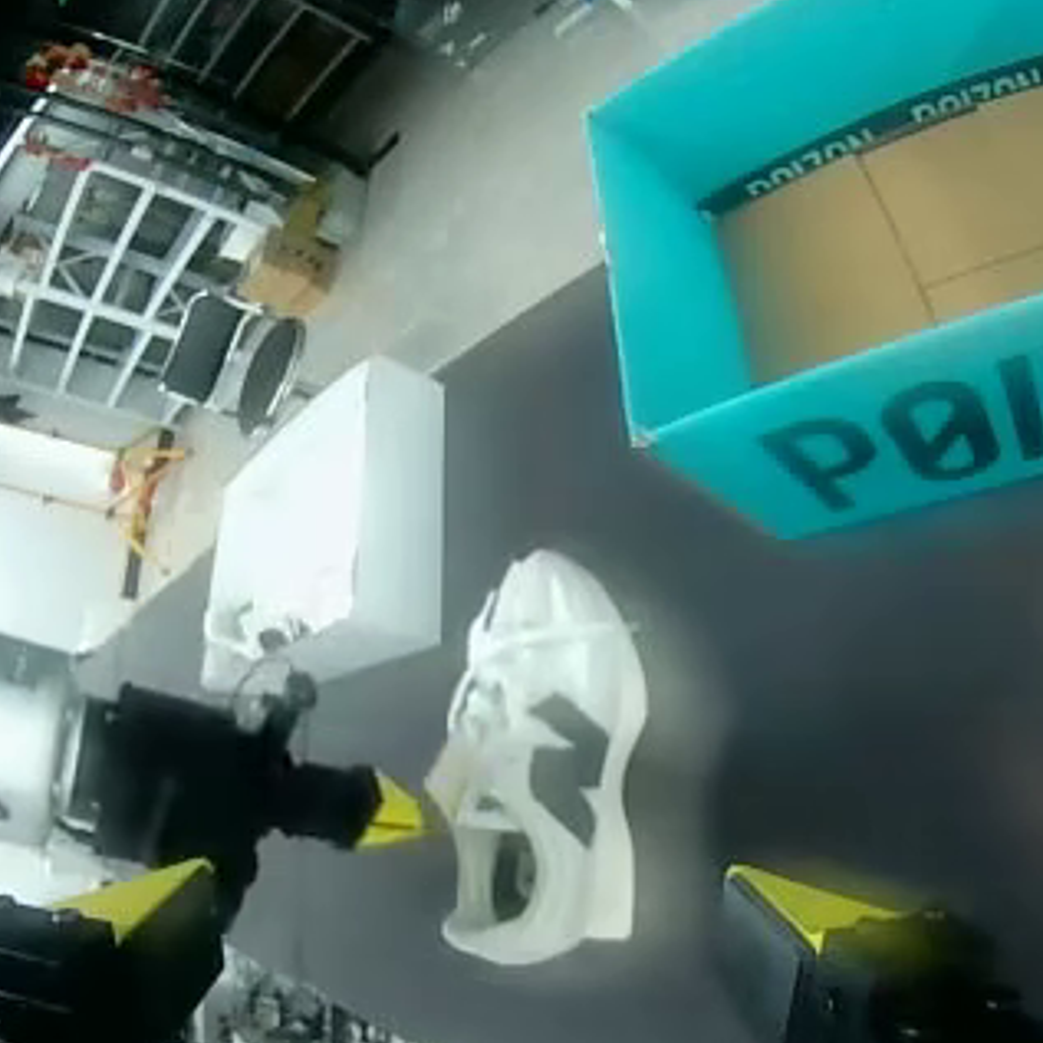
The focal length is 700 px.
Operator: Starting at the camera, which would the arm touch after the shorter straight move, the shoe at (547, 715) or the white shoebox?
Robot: the shoe
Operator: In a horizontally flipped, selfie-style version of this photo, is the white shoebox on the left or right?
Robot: right
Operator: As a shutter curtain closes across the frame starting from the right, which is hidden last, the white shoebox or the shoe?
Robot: the white shoebox
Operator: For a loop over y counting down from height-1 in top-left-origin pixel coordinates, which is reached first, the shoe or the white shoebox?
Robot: the shoe
